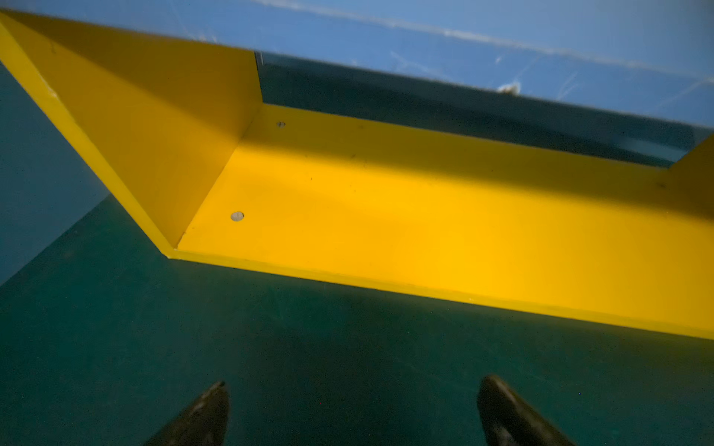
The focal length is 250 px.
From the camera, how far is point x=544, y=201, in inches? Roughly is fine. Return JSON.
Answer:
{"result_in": 9}
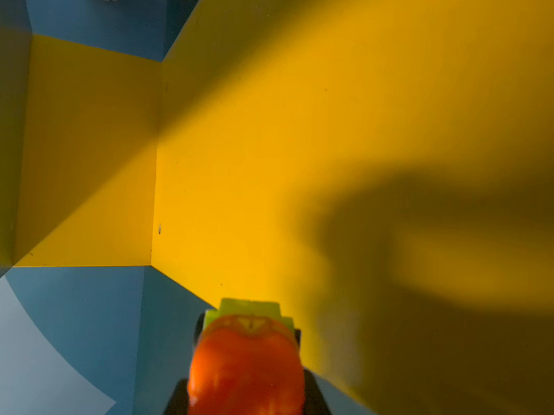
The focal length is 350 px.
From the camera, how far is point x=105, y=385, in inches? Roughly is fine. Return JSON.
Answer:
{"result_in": 18}
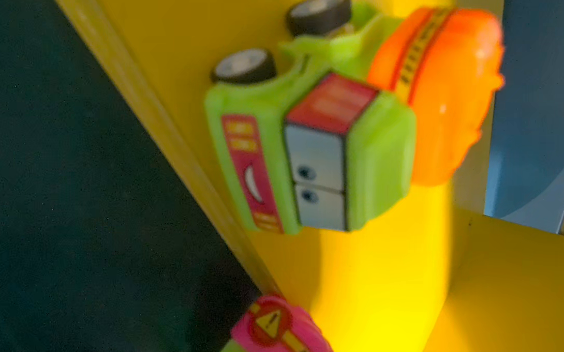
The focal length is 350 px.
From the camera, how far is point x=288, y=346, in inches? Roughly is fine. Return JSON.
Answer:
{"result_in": 3}
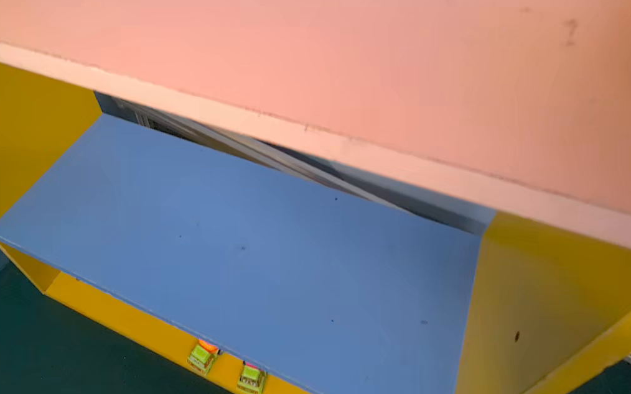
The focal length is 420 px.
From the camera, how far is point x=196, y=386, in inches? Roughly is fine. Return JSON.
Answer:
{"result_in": 19}
